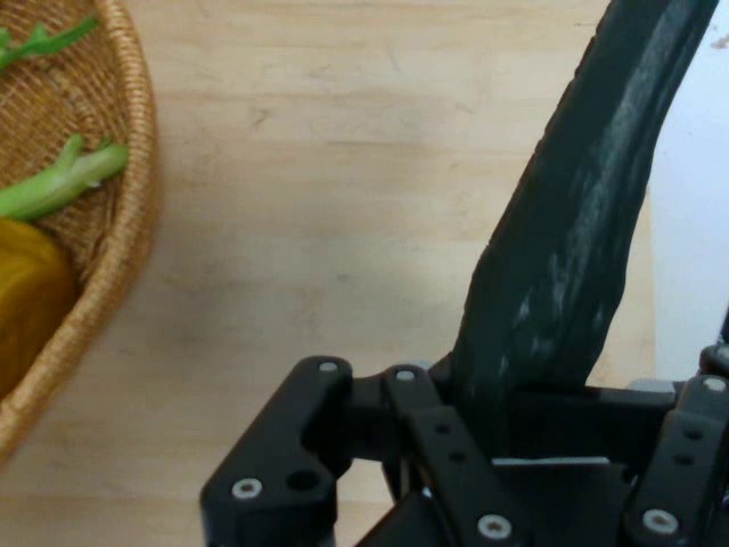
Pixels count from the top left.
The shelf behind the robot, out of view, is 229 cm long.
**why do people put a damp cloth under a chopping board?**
It stops the board from sliding around while you cut.

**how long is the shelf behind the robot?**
229 cm

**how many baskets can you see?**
just one

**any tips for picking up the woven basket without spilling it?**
grip the rim, keep it level

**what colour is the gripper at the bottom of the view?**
The gripper is black.

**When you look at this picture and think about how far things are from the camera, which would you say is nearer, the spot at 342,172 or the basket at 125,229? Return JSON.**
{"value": "basket"}

